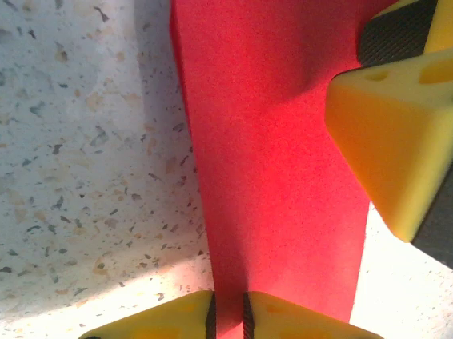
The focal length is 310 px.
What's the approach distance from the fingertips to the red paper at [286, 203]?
about 33mm
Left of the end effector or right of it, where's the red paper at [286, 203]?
right
